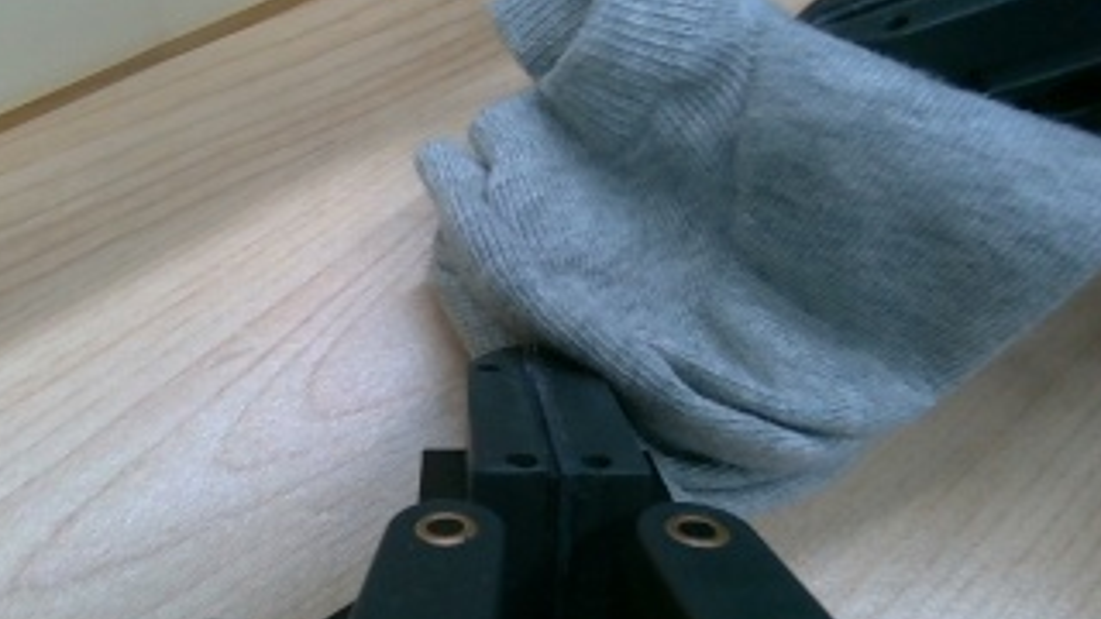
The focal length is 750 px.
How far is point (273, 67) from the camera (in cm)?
14.9
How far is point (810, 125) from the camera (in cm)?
8.1
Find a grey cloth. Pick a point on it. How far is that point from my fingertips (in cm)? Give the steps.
Where the fingertips would meet: pixel (522, 411), depth ≈ 11.2 cm
Grey cloth: pixel (762, 221), depth ≈ 8.7 cm
Forward = object depth − fingertip depth = 8.7 − 11.2 = -2.5 cm
Right of the fingertips ≈ 2.6 cm
Down from the fingertips ≈ -2.4 cm
Straight-line distance = √(forward² + right² + down²) = √((-2.5)² + 2.6² + (-2.4)²) = 4.3 cm
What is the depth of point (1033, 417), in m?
0.12
